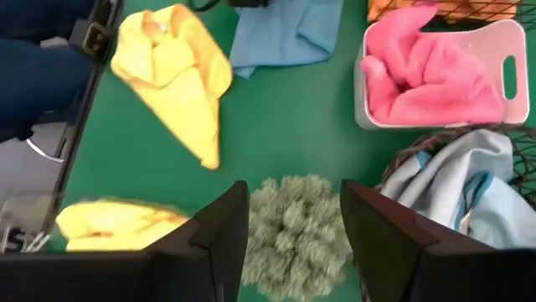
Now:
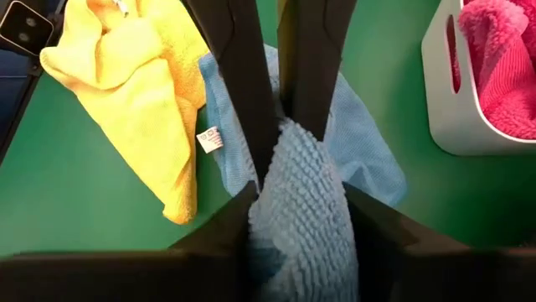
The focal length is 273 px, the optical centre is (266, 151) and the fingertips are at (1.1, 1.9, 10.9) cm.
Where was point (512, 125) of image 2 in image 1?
[381, 118]
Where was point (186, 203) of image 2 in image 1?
[215, 158]
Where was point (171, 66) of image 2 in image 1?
[199, 71]
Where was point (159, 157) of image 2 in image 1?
[197, 130]
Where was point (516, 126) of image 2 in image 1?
[382, 119]
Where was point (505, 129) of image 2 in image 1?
[377, 120]
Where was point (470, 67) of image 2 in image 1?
[365, 90]
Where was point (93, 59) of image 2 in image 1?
[150, 66]
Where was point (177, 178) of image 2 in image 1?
[210, 144]
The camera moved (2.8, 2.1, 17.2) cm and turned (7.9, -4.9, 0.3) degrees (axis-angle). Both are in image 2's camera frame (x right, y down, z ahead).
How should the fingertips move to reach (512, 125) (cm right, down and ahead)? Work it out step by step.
In image 1: (381, 118)
Lens distortion: small
Without the rotation = (381, 118) rotated by (-7.9, 4.9, -0.3) degrees = (409, 155)
Shift in x = 409 − 512 = -103 px
Pixels from centre = 409 − 266 = 143 px
Depth = (focal length × move right − pixels from centre × move ahead) / shift = (273 × 2.8 − 143 × 17.2) / (-103) = (764.4 − 2459.6) / (-103) = -1695.2 / (-103) = 16.5 cm
Right of the camera = (x − centre x) × depth / focal length = (512 − 266) × 16.5 / 273 = 14.9 cm
Down from the camera = (y − centre y) × depth / focal length = (125 − 151) × 16.5 / 273 = -1.6 cm
Offset = (right, down, depth) − fingertips = (14.9, -1.6, 16.5) − (1.1, 1.9, 10.9) = (13.8, -3.5, 5.6) cm
Between the fingers? no
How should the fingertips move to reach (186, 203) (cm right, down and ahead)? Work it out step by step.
In image 1: (215, 158)
Lens distortion: small
Without the rotation = (215, 158) rotated by (-7.9, 4.9, -0.3) degrees = (239, 196)
Shift in x = 239 − 186 = 53 px
Pixels from centre = 239 − 266 = -27 px
Depth = (focal length × move right − pixels from centre × move ahead) / shift = (273 × 2.8 − (-27) × 17.2) / 53 = (764.4 − (-464.4)) / 53 = 1228.8 / 53 = 23.2 cm
Right of the camera = (x − centre x) × depth / focal length = (186 − 266) × 23.2 / 273 = -6.8 cm
Down from the camera = (y − centre y) × depth / focal length = (203 − 151) × 23.2 / 273 = 4.4 cm
Offset = (right, down, depth) − fingertips = (-6.8, 4.4, 23.2) − (1.1, 1.9, 10.9) = (-7.9, 2.5, 12.3) cm
Between the fingers? no
